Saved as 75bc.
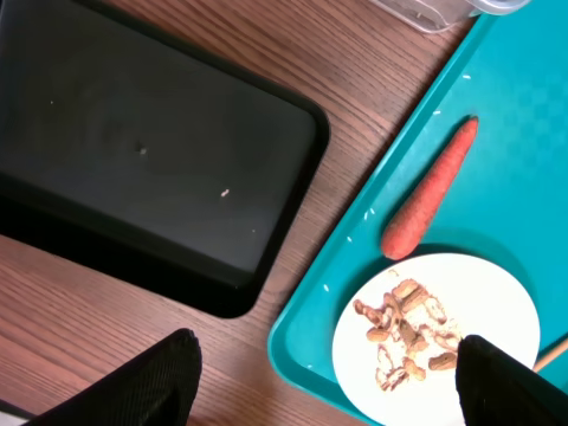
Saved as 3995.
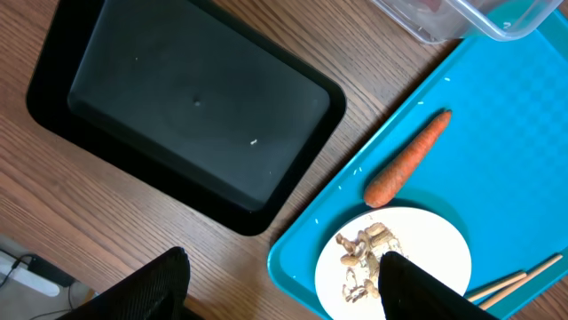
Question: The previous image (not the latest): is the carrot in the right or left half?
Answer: right

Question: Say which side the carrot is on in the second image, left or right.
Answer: right

